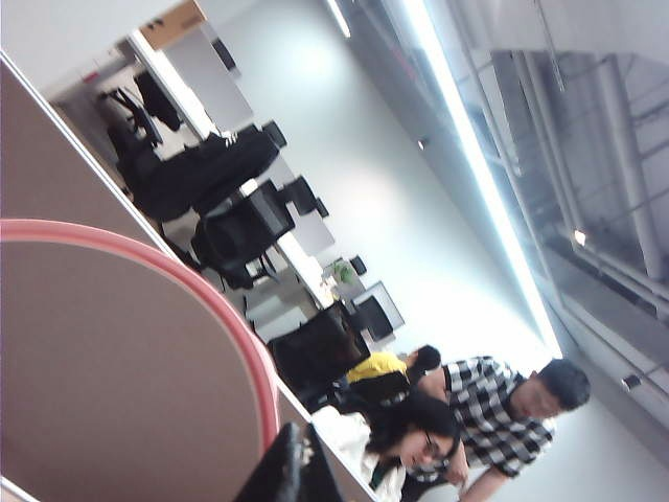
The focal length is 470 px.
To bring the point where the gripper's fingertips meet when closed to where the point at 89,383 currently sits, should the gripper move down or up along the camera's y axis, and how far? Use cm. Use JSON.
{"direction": "down", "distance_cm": 11.2}

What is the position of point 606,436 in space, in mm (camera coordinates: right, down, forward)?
(2665, 1874, 4779)

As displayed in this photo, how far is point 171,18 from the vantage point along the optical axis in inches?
135.16

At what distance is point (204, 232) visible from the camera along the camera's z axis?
3126 millimetres

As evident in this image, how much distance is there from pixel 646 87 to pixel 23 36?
3.553 m

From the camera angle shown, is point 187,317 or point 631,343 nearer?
point 187,317

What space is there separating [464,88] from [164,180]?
309.5cm

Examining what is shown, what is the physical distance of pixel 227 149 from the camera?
2.653 metres

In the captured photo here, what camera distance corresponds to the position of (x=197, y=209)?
293.1 cm

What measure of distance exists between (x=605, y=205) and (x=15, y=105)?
5007mm

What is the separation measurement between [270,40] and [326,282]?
2.966m

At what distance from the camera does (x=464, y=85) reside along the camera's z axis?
14.782 feet

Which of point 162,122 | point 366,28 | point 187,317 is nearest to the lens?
point 187,317

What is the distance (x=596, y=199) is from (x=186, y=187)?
386.7cm

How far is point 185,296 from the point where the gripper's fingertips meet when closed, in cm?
44.3

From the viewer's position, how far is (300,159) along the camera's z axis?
5577 mm

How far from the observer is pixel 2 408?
52.6 cm

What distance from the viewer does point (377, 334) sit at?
3228mm

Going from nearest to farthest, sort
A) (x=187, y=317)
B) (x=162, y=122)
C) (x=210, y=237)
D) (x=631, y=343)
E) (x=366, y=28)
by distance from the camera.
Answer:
(x=187, y=317), (x=210, y=237), (x=162, y=122), (x=631, y=343), (x=366, y=28)

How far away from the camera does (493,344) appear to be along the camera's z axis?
5.855 metres

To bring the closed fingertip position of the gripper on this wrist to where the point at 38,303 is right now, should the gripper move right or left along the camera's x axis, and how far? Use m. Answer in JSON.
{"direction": "left", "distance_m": 0.297}

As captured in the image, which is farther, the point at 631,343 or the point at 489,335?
the point at 489,335

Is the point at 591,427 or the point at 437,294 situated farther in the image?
the point at 437,294

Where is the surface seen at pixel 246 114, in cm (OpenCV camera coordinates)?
(-77.0, -110.0, 388.4)

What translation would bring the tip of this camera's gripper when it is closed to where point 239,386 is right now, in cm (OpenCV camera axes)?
(-11.2, 12.7, 47.7)

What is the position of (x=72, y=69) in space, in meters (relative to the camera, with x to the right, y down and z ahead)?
(-1.126, -0.756, 2.007)

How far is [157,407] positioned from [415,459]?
138.8 centimetres
